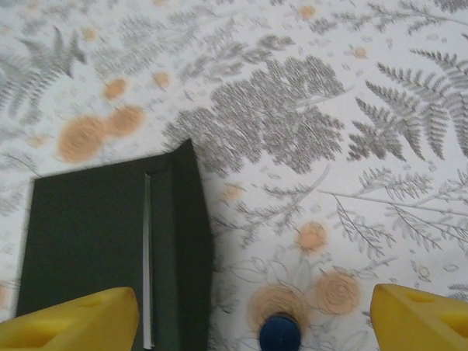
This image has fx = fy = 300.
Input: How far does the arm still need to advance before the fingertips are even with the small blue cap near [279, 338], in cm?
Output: Roughly 4.8 cm
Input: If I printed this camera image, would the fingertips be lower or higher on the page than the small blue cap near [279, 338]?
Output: Higher
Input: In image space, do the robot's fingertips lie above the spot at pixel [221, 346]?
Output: Yes
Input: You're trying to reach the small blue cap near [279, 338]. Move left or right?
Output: Right
